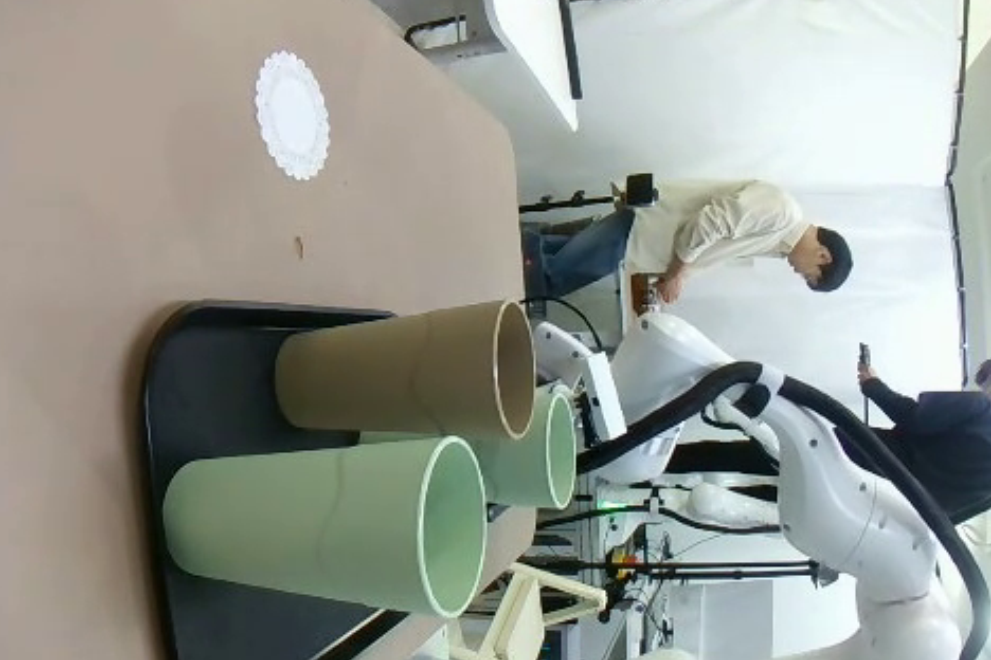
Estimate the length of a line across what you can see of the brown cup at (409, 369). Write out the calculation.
Physical span ≈ 16.3 cm
Edge pixels: (276, 369), (534, 369)
Span in pixels = 534 - 276 = 258 px
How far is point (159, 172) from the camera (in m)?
0.378
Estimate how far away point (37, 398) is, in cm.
30.1
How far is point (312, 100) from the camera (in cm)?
54.3
